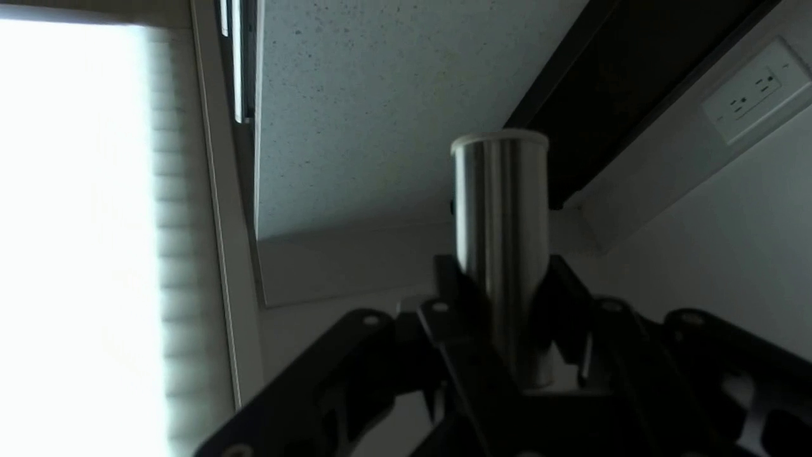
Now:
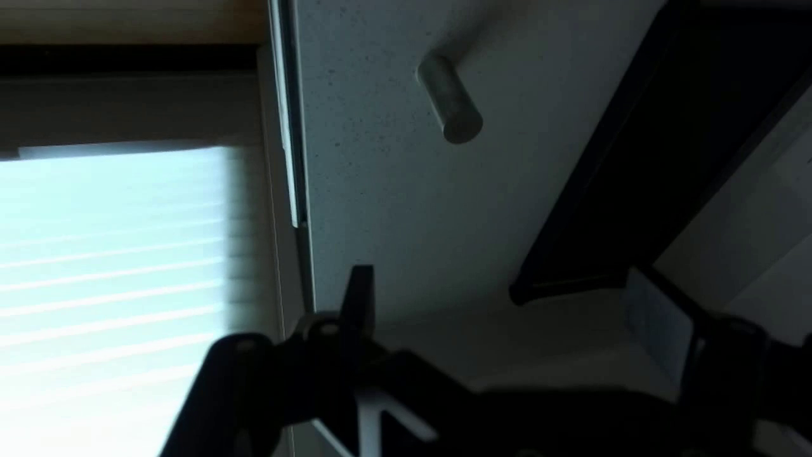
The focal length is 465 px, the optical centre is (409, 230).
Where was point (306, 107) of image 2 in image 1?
out of view
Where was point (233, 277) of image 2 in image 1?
[160, 173]
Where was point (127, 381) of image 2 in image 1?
[43, 275]
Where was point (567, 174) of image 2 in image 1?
[522, 93]
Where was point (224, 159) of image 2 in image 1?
[145, 41]
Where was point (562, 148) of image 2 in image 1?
[522, 65]
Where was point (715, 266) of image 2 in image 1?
[633, 196]
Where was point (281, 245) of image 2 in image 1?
[216, 143]
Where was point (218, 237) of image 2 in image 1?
[141, 129]
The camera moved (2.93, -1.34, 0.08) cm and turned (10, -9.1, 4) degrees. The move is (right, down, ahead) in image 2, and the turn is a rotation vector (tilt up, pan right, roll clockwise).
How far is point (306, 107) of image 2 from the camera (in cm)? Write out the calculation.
In image 1: out of view, so can't triangulate
Estimated depth ≈ 39.6 cm
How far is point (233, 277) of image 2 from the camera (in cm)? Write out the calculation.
In image 1: (160, 173)
Lens distortion: small
Corrected for the turn = (160, 173) rotated by (-10, 9.1, -4) degrees = (249, 269)
Disparity in x = 249 − 233 = 16 px
Pixels from centre = 249 − 409 = -160 px
Depth = (focal length × move right − pixels from centre × move ahead) / disparity = (465 × 2.93 − (-160) × 0.08) / 16 = (1362.45 − (-12.8)) / 16 = 1375.25 / 16 = 86.0 cm
